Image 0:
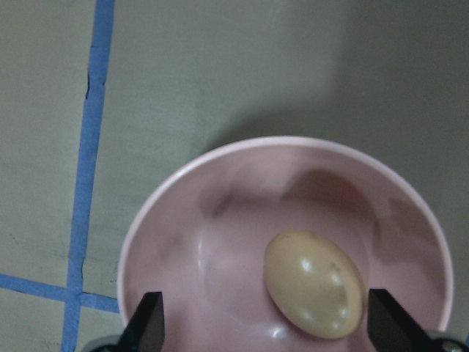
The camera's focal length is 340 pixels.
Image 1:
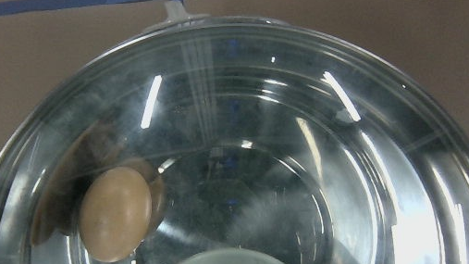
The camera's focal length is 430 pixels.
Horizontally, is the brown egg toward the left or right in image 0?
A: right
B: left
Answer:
A
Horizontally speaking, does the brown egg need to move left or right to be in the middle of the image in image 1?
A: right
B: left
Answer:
A
